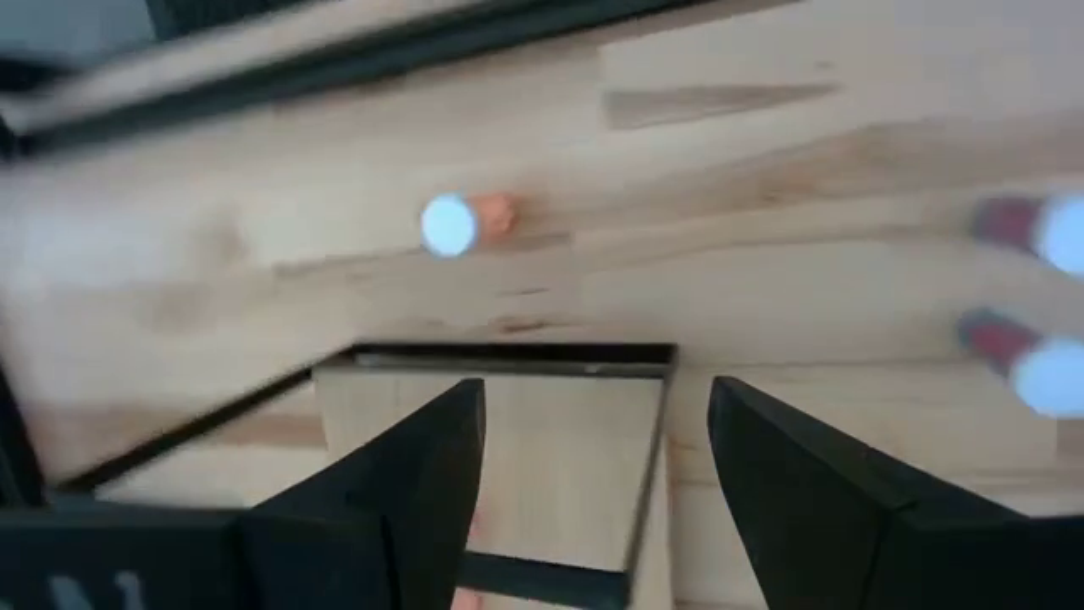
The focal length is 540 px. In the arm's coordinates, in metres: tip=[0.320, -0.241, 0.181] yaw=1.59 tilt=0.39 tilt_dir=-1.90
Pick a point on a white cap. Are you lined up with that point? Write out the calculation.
White cap: at (449, 221)
Going straight down, the gripper lands at: (691, 266)
Gap right in the image ≈ -0.109 m
Gap up in the image ≈ 0.024 m
Image right, in the arm's axes = (cos(yaw), sin(yaw)) = (cos(1.59), sin(1.59)) = (-0.019, 1.000)
Image up, in the arm's axes = (-sin(yaw), cos(yaw)) = (-1.000, -0.019)
Move = gap right × image right + gap up × image up = -0.109 × (-0.019, 1.000) + 0.024 × (-1.000, -0.019) = (-0.022, -0.109) m
Target = tip + move = (0.320, -0.241) + (-0.022, -0.109) = (0.298, -0.350) m
Length of the move = √((-0.022)² + (-0.109)²) = 0.111 m
Lined up (within 0.02 m)? 0.111 ≥ 0.02, so no
